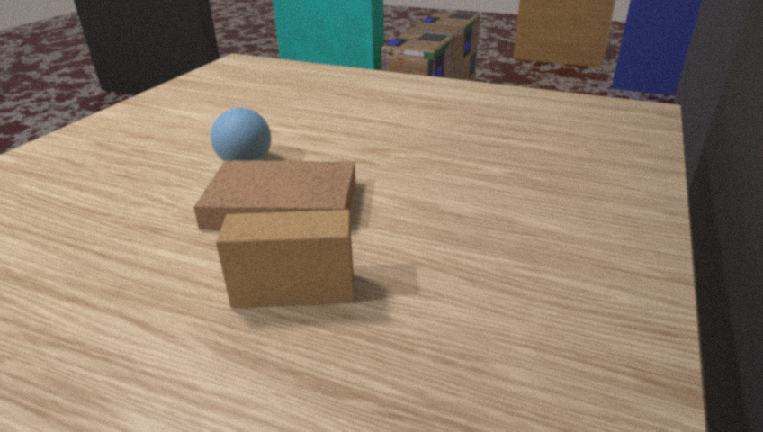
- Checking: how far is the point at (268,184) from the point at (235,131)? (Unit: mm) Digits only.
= 88
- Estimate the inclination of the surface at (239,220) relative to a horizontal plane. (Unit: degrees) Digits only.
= 0
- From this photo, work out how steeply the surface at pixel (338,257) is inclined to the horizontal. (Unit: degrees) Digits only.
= 90
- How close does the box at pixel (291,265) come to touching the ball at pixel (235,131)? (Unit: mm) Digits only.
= 180
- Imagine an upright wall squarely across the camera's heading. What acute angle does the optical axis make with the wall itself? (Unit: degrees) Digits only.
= 57
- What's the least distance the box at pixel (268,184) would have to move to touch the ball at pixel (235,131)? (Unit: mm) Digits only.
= 10
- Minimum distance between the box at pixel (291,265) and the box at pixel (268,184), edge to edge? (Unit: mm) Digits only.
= 61
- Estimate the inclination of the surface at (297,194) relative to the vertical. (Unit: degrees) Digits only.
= 90
